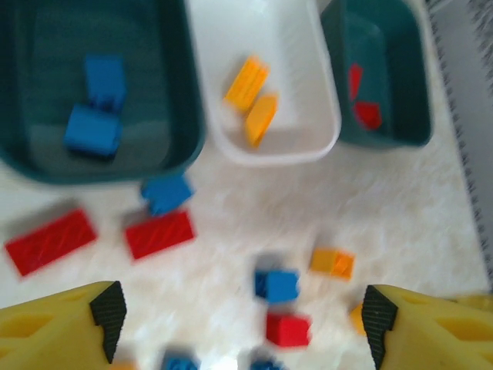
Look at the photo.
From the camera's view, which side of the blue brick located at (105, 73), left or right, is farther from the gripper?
Left

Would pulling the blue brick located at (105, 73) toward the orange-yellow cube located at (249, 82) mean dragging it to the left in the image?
No

